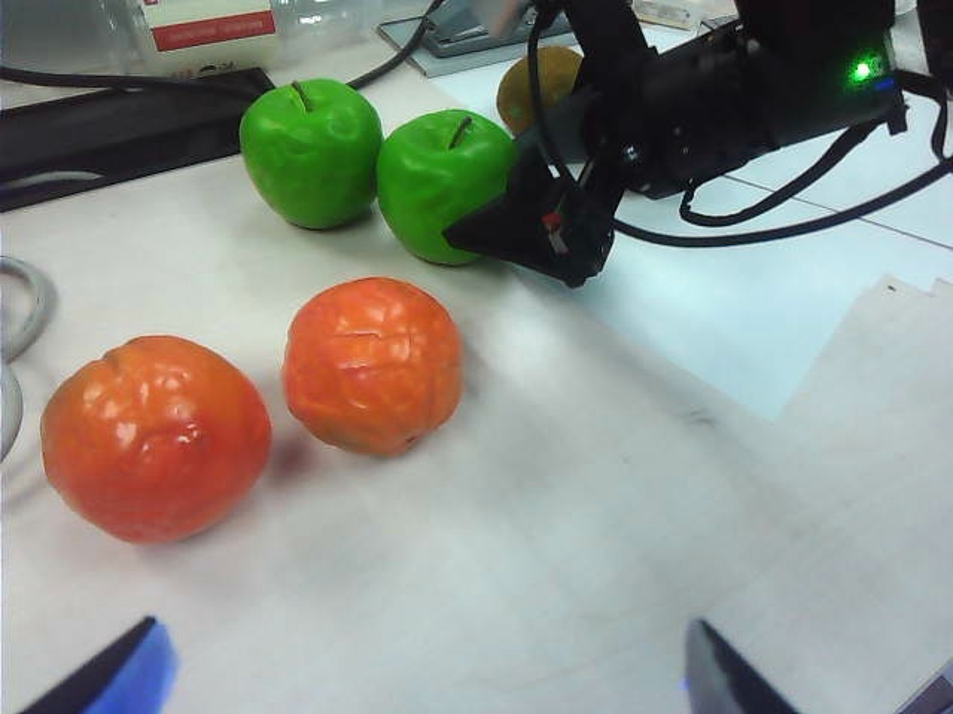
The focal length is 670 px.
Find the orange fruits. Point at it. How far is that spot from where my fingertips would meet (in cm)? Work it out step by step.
Where the fingertips would meet: pixel (423, 629), depth ≈ 9.5 cm
Orange fruits: pixel (157, 435), depth ≈ 22.7 cm
Forward = object depth - fingertip depth = 22.7 - 9.5 = 13.2 cm
Right of the fingertips ≈ -10.2 cm
Down from the fingertips ≈ -1.2 cm
Straight-line distance = √(forward² + right² + down²) = √(13.2² + (-10.2)² + (-1.2)²) = 16.7 cm
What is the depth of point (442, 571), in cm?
27.5
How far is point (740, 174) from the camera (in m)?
0.474
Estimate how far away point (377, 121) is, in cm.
37.9
